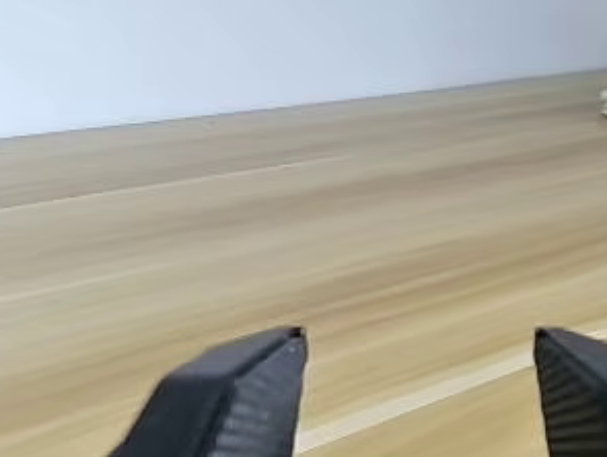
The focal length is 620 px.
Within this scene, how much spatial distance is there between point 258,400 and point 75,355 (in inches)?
10.65

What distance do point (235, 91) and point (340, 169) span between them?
20.1 cm

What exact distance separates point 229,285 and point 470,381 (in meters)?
0.16

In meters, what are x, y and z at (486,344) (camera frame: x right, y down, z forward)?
(0.092, 0.059, 0.301)

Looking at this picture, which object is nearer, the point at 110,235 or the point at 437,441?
the point at 437,441

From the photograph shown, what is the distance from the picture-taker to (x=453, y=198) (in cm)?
46.2

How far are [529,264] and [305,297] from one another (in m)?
0.14

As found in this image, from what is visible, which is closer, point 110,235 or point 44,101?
point 110,235

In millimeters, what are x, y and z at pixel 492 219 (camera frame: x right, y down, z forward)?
(134, -7, 428)

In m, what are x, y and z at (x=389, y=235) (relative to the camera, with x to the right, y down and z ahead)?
(0.058, 0.005, 0.416)

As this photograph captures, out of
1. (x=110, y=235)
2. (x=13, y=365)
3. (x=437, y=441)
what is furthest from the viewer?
(x=110, y=235)

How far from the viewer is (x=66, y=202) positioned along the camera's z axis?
1.637 ft

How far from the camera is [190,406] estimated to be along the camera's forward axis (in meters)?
0.07

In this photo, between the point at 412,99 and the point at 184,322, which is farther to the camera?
the point at 412,99

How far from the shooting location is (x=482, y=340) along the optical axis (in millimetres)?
303

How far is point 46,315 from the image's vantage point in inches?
14.23

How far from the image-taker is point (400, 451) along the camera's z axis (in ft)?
0.80

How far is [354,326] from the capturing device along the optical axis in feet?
1.07

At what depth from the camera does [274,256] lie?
0.40 meters

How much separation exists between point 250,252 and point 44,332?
4.85 inches

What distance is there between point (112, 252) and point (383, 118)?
1.096 ft

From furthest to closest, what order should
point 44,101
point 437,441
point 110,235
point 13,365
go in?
1. point 44,101
2. point 110,235
3. point 13,365
4. point 437,441

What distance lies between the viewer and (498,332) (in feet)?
1.01
